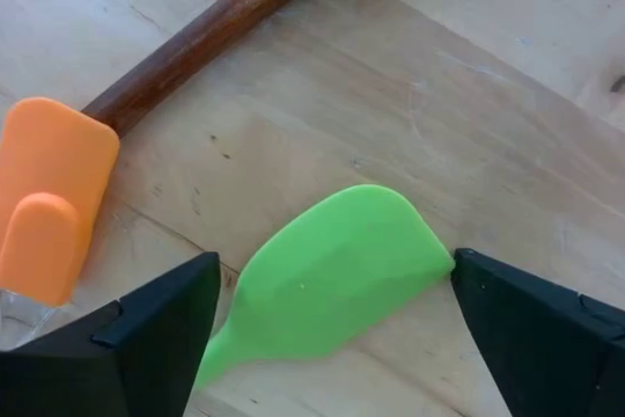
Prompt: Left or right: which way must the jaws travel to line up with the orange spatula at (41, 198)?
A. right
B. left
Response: B

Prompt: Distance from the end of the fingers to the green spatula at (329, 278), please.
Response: 11 mm

